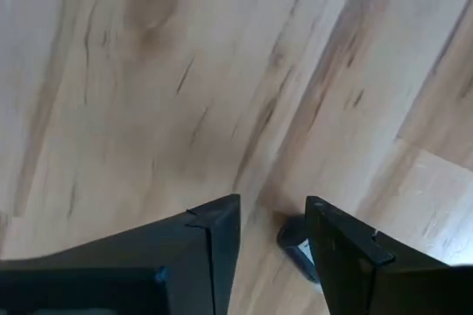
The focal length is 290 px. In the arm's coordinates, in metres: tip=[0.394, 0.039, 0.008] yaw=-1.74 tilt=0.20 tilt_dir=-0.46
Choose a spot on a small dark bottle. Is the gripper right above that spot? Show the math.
Small dark bottle: at (295, 241)
Where the gripper would land: (272, 195)
Offset right in the picture ≈ 0.009 m
Offset up in the picture ≈ -0.020 m
Picture right, in the arm's axes = (cos(yaw), sin(yaw)) = (cos(-1.74), sin(-1.74)) = (-0.168, -0.986)
Picture up, in the arm's axes = (-sin(yaw), cos(yaw)) = (0.986, -0.168)
Move = offset right · picture right + offset up · picture up = 0.009 · (-0.168, -0.986) + (-0.020) · (0.986, -0.168) = (-0.021, -0.006) m
Goal = tip + move = (0.394, 0.039) + (-0.021, -0.006) = (0.373, 0.033) m
Distance to move = √((-0.021)² + (-0.006)²) = 0.022 m
Lined up (within 0.02 m)? 0.022 ≥ 0.02, so no
